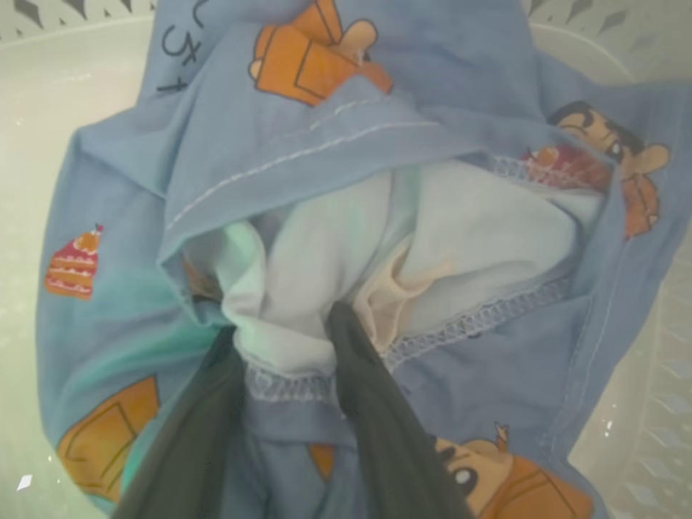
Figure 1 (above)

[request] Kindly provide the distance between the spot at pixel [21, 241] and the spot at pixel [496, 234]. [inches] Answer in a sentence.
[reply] The distance from the spot at pixel [21, 241] to the spot at pixel [496, 234] is 5.3 inches.
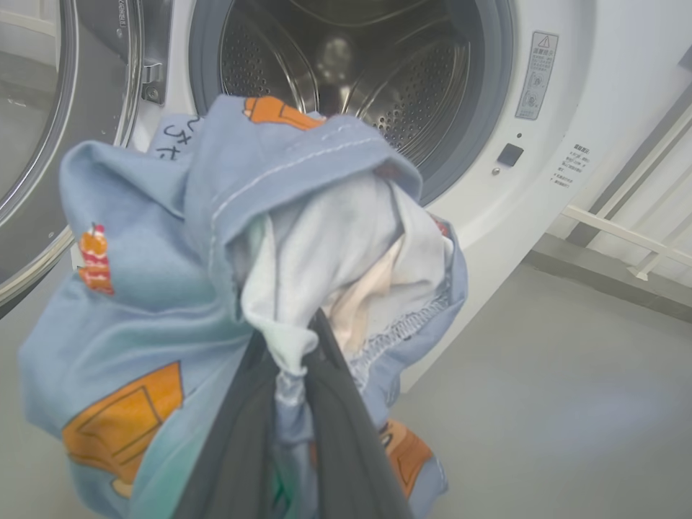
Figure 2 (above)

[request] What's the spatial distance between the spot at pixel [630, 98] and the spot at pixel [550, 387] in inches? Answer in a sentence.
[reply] The direct distance between the spot at pixel [630, 98] and the spot at pixel [550, 387] works out to 27.1 inches.
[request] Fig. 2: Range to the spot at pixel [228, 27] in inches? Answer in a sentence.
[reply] From the lens, the spot at pixel [228, 27] is about 13.2 inches away.
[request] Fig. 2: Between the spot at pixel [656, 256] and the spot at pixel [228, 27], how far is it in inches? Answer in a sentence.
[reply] The 3D distance between the spot at pixel [228, 27] and the spot at pixel [656, 256] comes to 70.7 inches.
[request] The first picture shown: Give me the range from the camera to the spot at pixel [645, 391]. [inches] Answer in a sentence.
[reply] Along the camera's viewing axis, the spot at pixel [645, 391] is 5.1 inches out.
